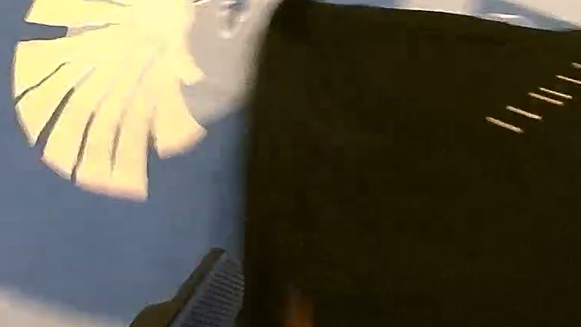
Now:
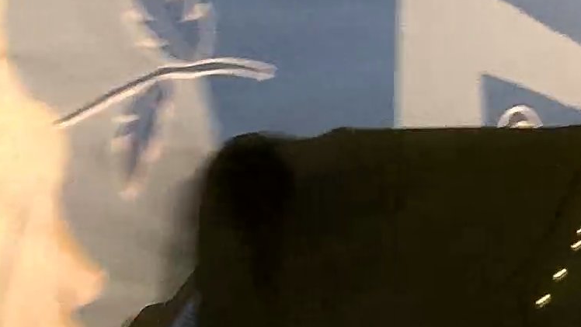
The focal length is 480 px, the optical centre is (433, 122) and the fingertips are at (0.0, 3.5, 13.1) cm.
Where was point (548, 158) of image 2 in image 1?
[535, 45]
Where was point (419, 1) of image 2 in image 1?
out of view
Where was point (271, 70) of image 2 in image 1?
out of view
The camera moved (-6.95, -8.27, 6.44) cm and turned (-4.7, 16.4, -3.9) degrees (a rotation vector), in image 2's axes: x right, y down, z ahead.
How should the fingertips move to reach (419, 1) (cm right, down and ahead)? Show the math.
Same point in image 1: out of view, so can't triangulate
Depth by eye ≈ 20.4 cm
Right of the camera = (x − centre x) × depth ÷ focal length = (419 − 433) × 20.4 ÷ 480 = -0.6 cm
Down from the camera = (y − centre y) × depth ÷ focal length = (1 − 122) × 20.4 ÷ 480 = -5.1 cm
Offset = (right, down, depth) − fingertips = (-0.6, -5.1, 20.4) − (0.0, 3.5, 13.1) = (-0.6, -8.6, 7.3) cm
If I closed now, would that point be between the fingertips? no
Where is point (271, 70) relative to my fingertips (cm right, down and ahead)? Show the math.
Same point in image 1: out of view, so can't triangulate
Depth by eye ≈ 14.6 cm
Right of the camera ≈ -5.2 cm
Down from the camera ≈ -1.7 cm
Offset = (right, down, depth) − fingertips = (-5.2, -1.7, 14.6) − (0.0, 3.5, 13.1) = (-5.2, -5.2, 1.5) cm
If I closed now, would that point be between the fingertips? no
